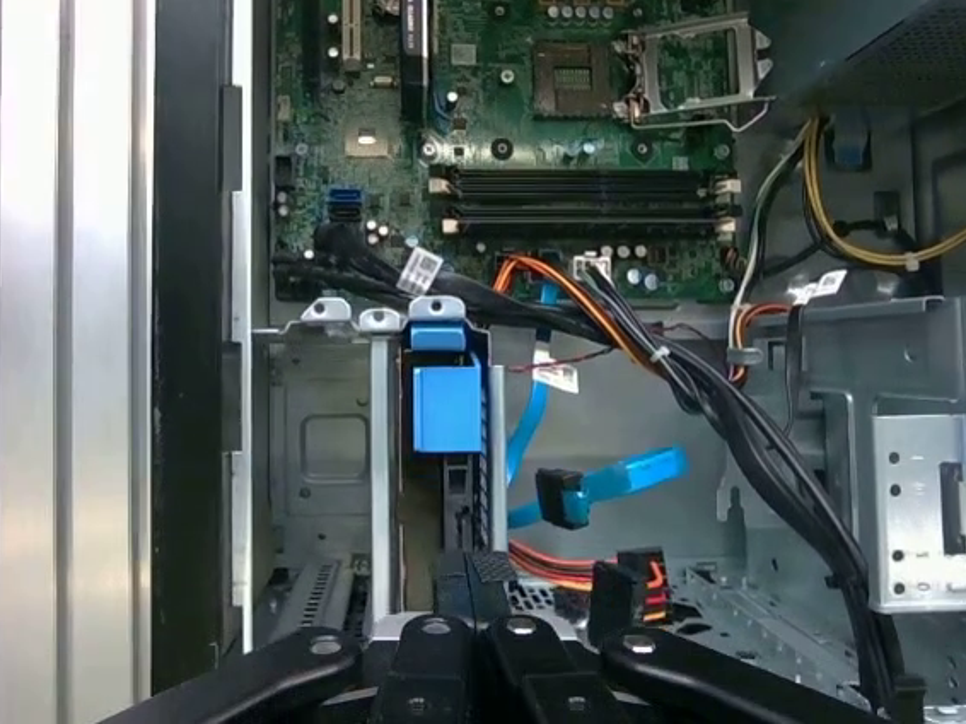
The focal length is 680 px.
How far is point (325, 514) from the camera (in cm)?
35.7
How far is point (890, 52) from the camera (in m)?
0.27
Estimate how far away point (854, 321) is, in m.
0.26
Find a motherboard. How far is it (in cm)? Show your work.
Pixel: (458, 67)
Endpoints: (275, 104), (688, 104)
Size in pixels = 688 - 275 = 413 px
Real size ≈ 21.7 cm
Distance from the camera = focal length · real size / size in pixels = 680 · 21.7 / 413 = 35.7 cm
